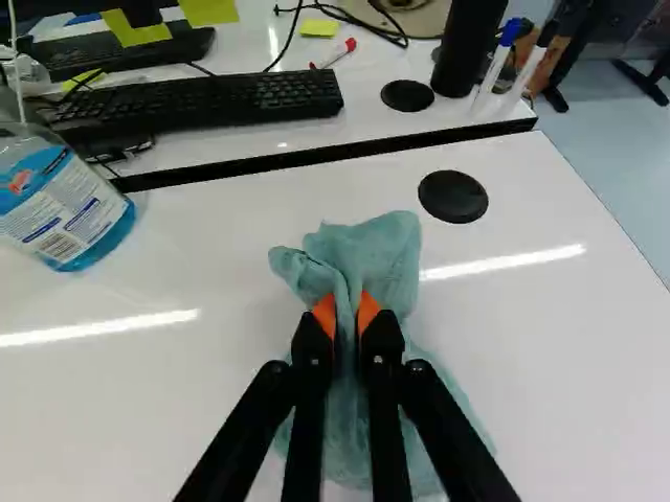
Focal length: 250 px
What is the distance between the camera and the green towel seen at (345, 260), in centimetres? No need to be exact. 15 cm.
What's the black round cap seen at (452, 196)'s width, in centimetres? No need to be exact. 9 cm.
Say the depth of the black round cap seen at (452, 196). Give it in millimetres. 327 mm.
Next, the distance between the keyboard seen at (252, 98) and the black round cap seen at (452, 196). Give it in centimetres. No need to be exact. 33 cm.
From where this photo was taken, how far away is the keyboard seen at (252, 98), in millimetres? 375 mm.
